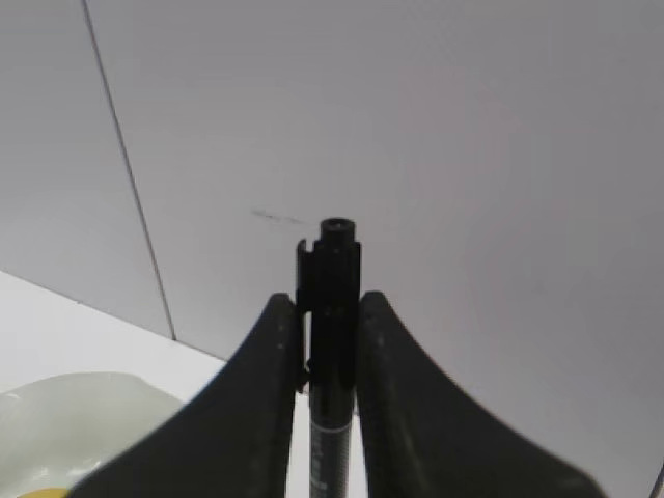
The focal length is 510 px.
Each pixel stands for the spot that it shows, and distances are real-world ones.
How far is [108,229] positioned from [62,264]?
0.11m

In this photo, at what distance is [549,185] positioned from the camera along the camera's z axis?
0.25m

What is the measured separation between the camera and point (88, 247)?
0.49 m

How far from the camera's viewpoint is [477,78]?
0.24m

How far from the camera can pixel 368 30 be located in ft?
0.85

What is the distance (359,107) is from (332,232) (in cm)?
18.8

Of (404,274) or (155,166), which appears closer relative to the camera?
(404,274)

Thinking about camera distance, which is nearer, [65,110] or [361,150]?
[361,150]

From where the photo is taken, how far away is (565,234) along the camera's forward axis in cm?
25.9

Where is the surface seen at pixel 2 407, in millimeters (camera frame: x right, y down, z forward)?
(-227, 121, 350)

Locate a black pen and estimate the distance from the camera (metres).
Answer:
(333, 343), 0.114 metres

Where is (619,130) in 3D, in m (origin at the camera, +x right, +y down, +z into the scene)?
(0.126, -0.044, 0.226)

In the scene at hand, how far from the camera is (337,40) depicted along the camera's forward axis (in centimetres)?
27.0

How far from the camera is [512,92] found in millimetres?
240

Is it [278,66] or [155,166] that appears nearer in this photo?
[278,66]

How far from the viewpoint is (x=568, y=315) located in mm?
278

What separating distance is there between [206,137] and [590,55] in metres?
0.23

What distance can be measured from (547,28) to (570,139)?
0.05 meters
